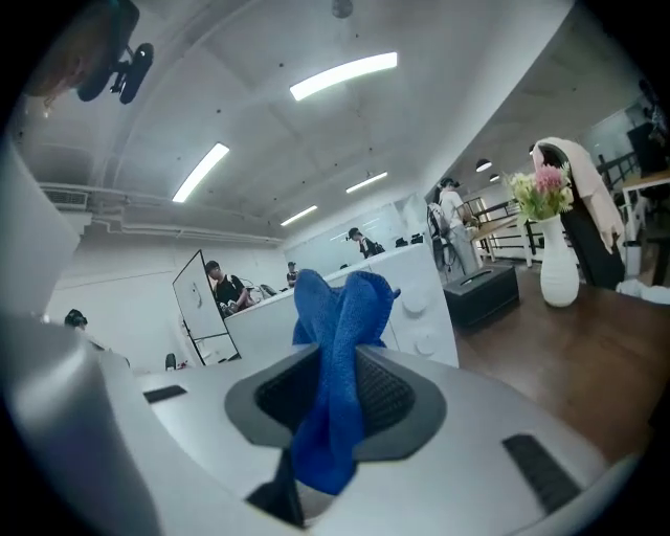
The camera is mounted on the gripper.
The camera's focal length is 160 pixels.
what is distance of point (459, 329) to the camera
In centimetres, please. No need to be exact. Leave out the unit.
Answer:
34
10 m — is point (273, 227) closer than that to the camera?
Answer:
Yes.
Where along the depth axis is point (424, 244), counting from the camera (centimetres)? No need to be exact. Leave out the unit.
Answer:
22
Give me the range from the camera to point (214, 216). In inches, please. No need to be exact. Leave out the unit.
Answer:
126
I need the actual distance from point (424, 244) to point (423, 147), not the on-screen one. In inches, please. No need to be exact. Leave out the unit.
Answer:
189
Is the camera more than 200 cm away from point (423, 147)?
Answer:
Yes.
